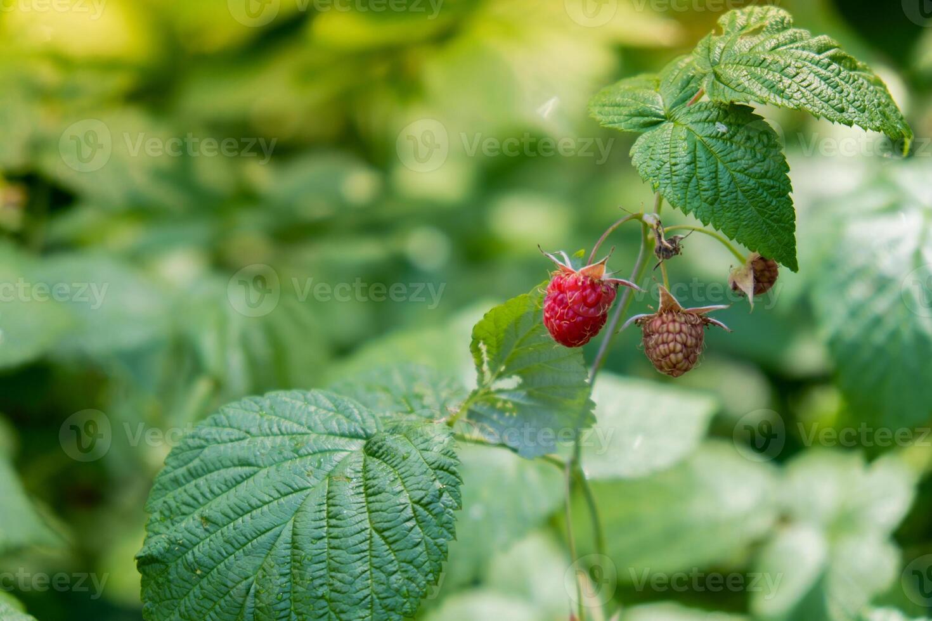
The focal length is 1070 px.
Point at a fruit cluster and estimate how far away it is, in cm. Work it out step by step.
Pixel: (660, 327)
Opposite edges: (543, 308), (773, 286)
Span in the image = √((773 - 543)² + (308 - 286)²) = 231 px
True span ≈ 5.2 cm
Depth = focal length × true span / span in the image = 1070 × 5.2 / 231 = 24.1 cm
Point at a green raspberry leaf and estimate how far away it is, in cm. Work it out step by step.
Pixel: (794, 71)
Opposite edges: (705, 38), (912, 131)
Span in the image = √((912 - 705)² + (131 - 38)²) = 227 px
True span ≈ 5.2 cm
Depth = focal length × true span / span in the image = 1070 × 5.2 / 227 = 24.5 cm
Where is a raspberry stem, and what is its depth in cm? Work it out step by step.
Pixel: (624, 295)
Opposite edges: (589, 388), (662, 196)
Span in the image = √((662 - 589)² + (388 - 196)²) = 205 px
True span ≈ 5.0 cm
Depth = focal length × true span / span in the image = 1070 × 5.0 / 205 = 26.1 cm
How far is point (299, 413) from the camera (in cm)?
26.0
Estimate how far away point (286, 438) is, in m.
0.254
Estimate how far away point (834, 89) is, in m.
0.240
